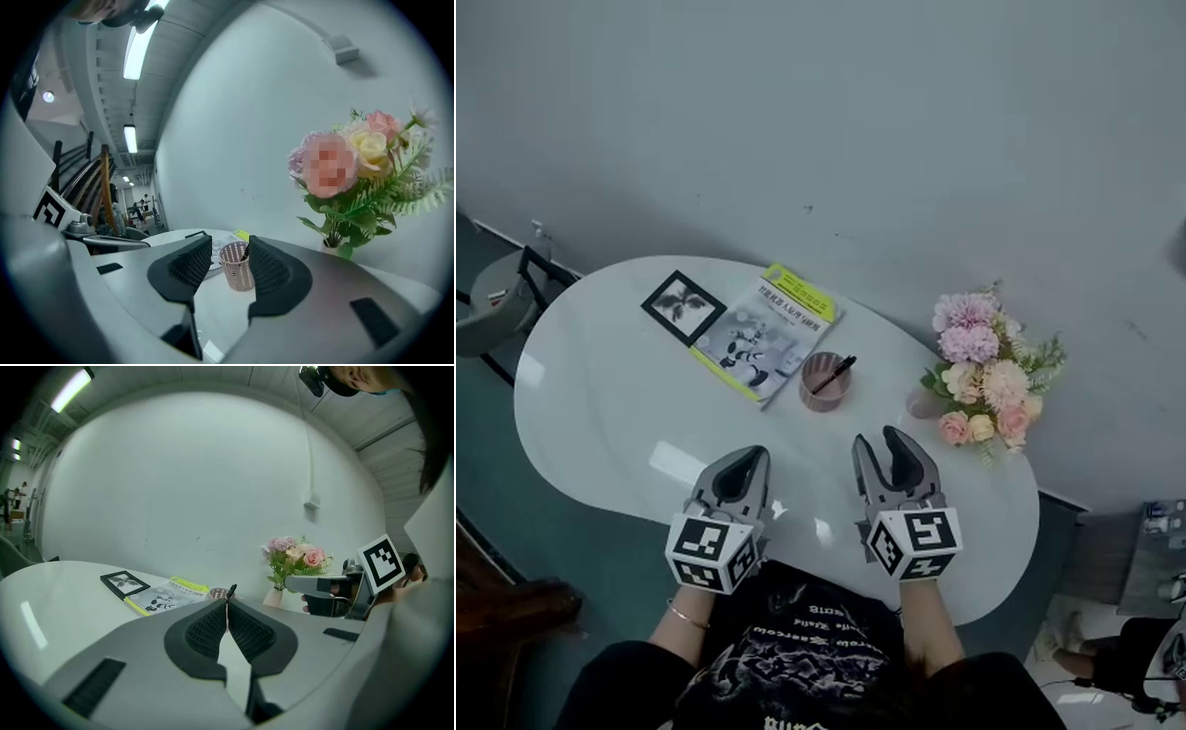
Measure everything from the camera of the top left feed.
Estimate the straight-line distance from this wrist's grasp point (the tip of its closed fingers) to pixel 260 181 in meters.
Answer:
0.329

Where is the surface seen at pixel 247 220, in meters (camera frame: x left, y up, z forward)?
(-0.084, -0.172, 0.477)

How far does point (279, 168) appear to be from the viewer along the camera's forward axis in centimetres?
34.4

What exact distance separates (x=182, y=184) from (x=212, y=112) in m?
0.782

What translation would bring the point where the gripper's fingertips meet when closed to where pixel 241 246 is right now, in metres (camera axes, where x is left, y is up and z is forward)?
(-0.039, -0.116, 0.158)

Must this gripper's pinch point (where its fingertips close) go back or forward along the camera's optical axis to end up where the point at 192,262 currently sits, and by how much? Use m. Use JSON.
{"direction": "back", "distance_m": 0.043}

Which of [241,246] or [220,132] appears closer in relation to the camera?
[241,246]

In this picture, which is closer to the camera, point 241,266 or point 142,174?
point 241,266

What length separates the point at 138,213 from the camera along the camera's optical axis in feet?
11.645

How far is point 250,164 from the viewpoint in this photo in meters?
0.428

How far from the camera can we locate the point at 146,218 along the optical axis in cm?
369.9

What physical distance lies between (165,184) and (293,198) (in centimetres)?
216.2

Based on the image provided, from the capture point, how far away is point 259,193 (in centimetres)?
41.3

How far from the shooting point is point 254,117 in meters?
0.384

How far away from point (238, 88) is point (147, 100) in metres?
1.910

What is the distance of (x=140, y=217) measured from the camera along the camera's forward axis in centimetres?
357.5

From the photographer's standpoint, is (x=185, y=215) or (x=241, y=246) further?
(x=185, y=215)

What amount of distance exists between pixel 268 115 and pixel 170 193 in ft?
5.588

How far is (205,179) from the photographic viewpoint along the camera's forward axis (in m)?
0.714

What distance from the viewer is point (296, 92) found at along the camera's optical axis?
0.251 meters

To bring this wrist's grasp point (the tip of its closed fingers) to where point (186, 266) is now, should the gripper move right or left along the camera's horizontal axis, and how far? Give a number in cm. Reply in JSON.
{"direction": "left", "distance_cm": 2.1}

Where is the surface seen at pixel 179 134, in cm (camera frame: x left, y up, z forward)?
(54.1, 53.6, 104.5)

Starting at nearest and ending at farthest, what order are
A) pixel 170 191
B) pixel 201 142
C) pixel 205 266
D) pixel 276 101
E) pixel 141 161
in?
pixel 205 266, pixel 276 101, pixel 201 142, pixel 170 191, pixel 141 161

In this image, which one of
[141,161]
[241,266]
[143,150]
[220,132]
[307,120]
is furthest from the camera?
[141,161]

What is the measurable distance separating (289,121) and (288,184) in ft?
0.663

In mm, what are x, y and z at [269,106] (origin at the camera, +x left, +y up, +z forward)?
(-147, 279, 331)

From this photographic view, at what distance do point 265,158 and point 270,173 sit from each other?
60mm
